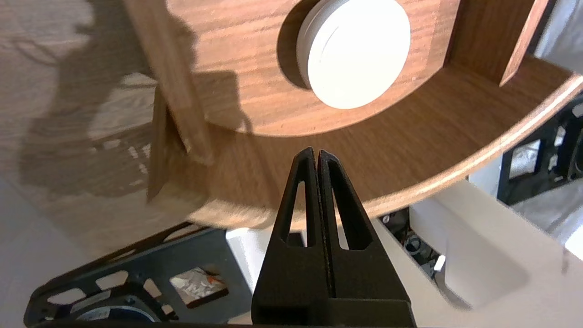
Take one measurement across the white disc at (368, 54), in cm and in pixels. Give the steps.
True size ≈ 8.3 cm
Opposite edges: (296, 54), (407, 54)
Size in pixels = 407 - 296 = 111 px
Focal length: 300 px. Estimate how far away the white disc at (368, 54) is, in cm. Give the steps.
Distance = focal length · true size / size in pixels = 300 · 8.3 / 111 = 22.4 cm
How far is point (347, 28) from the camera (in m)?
0.19
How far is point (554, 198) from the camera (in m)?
0.53
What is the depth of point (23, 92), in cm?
65.1
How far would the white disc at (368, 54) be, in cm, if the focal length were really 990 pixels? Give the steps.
Distance = focal length · true size / size in pixels = 990 · 8.3 / 111 = 74.0 cm
